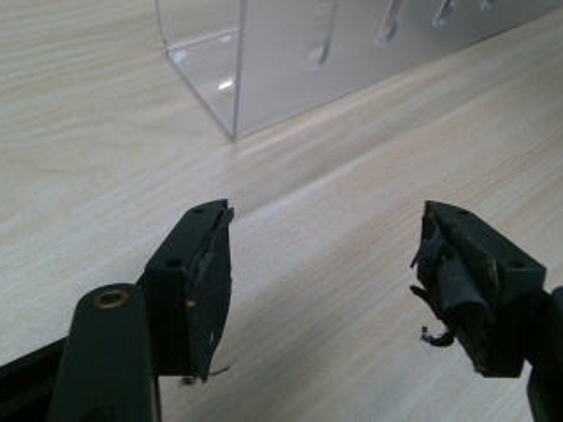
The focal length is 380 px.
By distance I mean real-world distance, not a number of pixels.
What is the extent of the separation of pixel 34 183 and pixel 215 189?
6.6cm

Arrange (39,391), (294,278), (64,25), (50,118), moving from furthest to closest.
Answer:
(64,25) > (50,118) > (294,278) > (39,391)

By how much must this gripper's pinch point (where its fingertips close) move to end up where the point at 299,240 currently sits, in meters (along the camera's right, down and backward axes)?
(-0.006, 0.004, -0.035)

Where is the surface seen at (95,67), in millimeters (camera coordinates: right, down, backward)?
(-85, -66, -178)

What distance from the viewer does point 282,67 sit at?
0.14 metres

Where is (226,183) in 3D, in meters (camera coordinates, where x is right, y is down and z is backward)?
(-0.022, -0.011, -0.157)

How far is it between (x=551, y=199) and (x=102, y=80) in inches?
8.54

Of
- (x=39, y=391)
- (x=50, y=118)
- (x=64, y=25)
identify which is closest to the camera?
(x=39, y=391)

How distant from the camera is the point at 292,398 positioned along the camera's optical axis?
0.12m

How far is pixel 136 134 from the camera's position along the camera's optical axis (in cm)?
16.2

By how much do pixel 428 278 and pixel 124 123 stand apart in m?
0.14

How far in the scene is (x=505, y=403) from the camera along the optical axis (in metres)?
0.13

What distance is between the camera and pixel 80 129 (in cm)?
16.0

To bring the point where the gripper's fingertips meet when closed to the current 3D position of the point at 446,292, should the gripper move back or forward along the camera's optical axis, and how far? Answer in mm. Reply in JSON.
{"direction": "back", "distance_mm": 33}

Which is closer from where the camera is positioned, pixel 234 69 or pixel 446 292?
pixel 446 292

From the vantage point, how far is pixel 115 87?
0.17 m

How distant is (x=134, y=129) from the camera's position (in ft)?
0.54

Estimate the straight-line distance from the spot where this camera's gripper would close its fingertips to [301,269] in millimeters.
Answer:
33

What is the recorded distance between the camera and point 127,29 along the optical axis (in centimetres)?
19.4

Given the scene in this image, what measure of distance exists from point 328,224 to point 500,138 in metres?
0.11

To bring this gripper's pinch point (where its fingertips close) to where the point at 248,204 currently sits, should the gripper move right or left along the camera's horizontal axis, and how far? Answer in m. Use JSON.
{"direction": "left", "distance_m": 0.026}

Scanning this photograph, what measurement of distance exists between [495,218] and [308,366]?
0.352ft

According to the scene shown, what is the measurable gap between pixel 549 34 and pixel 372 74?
160 mm

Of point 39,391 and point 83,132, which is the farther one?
point 83,132

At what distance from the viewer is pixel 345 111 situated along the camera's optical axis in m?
0.19

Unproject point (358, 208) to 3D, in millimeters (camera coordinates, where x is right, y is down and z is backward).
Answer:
(32, -1, -159)

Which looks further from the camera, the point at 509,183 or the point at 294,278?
the point at 509,183
